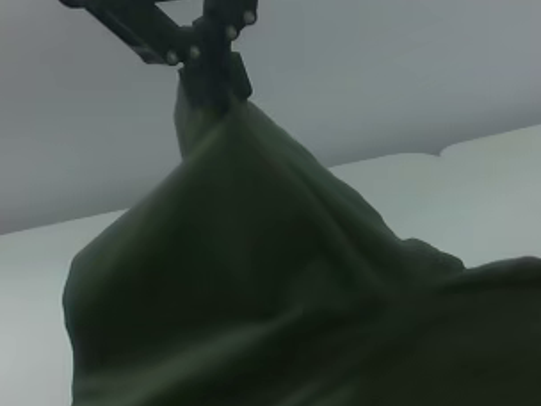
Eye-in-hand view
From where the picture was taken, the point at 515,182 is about 77.3cm away.
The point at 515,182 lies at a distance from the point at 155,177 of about 27.0cm.
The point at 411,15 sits 85.4cm from the camera.
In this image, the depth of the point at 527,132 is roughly 87.5cm.
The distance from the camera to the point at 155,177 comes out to 83.3cm.
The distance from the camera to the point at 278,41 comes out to 82.7cm.
